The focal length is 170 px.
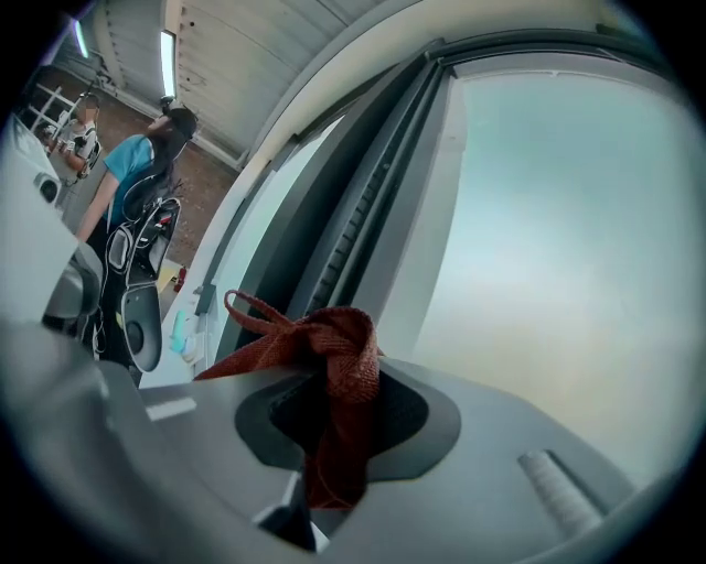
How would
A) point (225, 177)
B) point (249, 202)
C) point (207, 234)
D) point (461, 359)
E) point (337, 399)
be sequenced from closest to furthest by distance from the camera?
point (337, 399) < point (461, 359) < point (249, 202) < point (207, 234) < point (225, 177)

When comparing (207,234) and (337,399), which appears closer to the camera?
(337,399)

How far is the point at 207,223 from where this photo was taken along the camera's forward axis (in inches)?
87.66

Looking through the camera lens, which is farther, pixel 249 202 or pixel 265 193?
pixel 249 202

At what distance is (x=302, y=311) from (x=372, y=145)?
0.196 meters

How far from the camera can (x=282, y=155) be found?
146.4 cm

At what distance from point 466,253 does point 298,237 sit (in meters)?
0.163

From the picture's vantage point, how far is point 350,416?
76mm

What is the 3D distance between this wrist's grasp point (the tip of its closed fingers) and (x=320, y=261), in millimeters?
76

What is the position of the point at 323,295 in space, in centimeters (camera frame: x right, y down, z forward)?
(-2.5, 1.7, 14.0)

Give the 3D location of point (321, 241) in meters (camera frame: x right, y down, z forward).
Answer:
(-0.029, -0.032, 0.149)

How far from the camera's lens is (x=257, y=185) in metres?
1.623

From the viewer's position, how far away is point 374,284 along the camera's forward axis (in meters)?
0.163

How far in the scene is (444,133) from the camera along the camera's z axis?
21.8 centimetres

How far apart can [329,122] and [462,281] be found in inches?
62.90

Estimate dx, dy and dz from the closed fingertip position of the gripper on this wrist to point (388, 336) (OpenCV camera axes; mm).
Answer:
(45, 10, 59)

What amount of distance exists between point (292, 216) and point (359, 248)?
0.068m

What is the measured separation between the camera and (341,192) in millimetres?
162

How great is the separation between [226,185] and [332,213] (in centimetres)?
329.5

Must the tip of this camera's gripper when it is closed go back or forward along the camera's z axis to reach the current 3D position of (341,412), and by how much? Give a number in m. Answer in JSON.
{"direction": "back", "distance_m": 0.030}

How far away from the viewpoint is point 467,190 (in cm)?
16.4

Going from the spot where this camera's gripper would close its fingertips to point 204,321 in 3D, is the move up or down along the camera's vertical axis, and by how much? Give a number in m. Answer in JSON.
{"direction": "down", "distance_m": 0.334}

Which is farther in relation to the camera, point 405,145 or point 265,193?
point 265,193

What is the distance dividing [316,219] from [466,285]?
0.507 ft

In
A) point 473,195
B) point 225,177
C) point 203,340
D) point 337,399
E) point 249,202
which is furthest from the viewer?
point 225,177

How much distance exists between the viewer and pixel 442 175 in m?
0.192

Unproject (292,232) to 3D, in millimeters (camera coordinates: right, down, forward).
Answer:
(-55, -40, 145)
